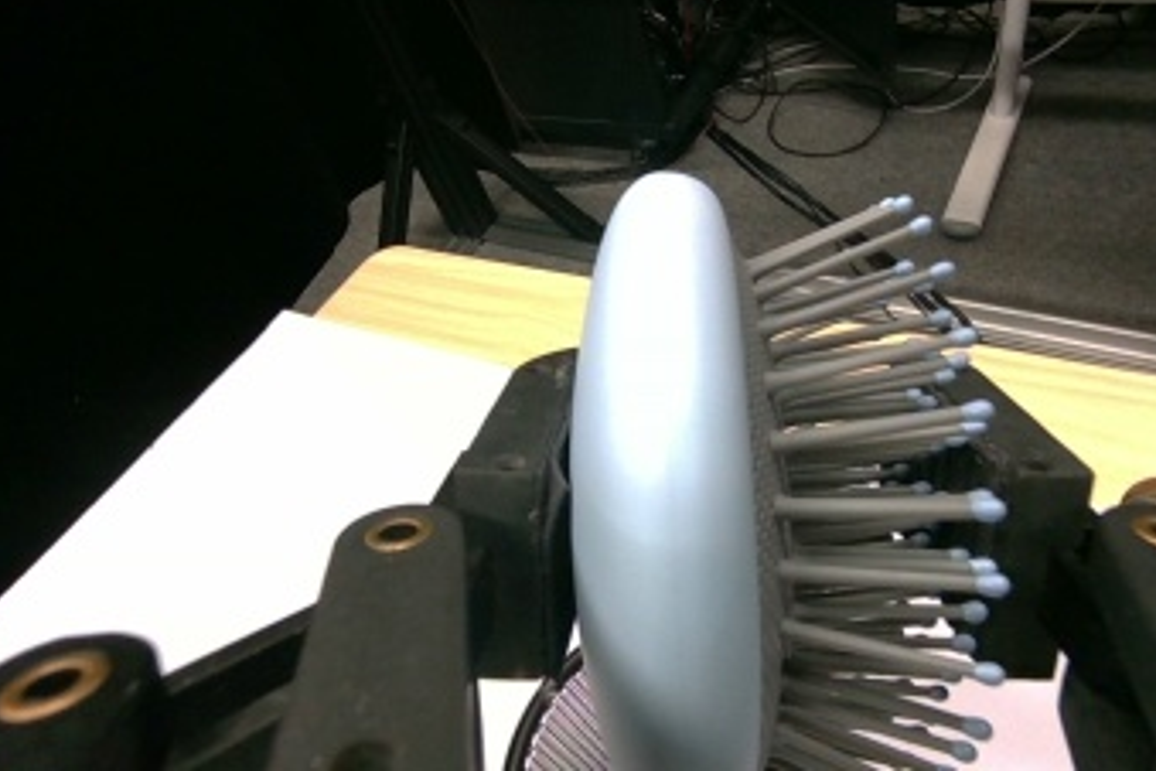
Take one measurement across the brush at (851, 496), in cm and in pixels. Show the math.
Actual size ≈ 4.5 cm
Edge pixels: (571, 467), (1005, 513)
Size in the image = sqrt((1005 - 571)^2 + (513 - 467)^2) = 436 px
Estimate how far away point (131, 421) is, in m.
1.10
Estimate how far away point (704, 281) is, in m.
0.08
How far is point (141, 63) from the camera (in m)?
1.04
